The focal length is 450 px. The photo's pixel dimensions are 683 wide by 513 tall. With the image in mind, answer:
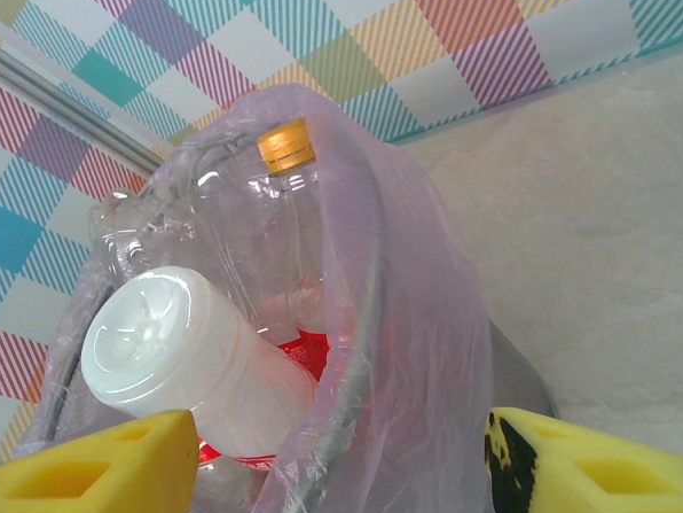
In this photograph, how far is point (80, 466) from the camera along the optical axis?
6.8 cm

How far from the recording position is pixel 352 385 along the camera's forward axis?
12.7cm

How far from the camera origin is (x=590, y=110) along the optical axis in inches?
18.33

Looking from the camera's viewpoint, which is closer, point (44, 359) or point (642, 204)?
point (642, 204)

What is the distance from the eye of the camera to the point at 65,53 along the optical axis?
0.67 m

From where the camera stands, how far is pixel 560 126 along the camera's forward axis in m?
0.48

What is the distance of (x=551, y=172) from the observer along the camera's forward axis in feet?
1.51

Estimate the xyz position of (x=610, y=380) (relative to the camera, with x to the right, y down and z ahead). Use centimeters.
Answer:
(20.4, 9.4, 34.1)

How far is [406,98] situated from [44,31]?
531 millimetres

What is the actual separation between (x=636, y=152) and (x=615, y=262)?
0.370 feet

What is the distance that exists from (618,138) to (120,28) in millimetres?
622

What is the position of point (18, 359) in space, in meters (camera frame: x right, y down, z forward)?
(-0.501, 0.160, 0.681)

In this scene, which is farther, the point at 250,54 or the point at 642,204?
the point at 250,54

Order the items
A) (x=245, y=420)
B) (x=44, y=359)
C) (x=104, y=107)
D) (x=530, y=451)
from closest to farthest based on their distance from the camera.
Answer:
(x=530, y=451)
(x=245, y=420)
(x=44, y=359)
(x=104, y=107)

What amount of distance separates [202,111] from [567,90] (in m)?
0.53

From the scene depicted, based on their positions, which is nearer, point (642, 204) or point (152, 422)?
point (152, 422)

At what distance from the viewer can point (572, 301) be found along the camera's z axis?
0.39 metres

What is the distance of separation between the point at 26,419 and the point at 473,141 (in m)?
0.77

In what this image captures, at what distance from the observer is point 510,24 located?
484mm

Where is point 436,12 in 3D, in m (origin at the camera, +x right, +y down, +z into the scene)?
(0.103, -0.265, 0.491)

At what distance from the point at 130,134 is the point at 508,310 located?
736 mm

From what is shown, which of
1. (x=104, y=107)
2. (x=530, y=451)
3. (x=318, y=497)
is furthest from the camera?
(x=104, y=107)

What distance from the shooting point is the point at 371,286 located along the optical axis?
0.14 metres
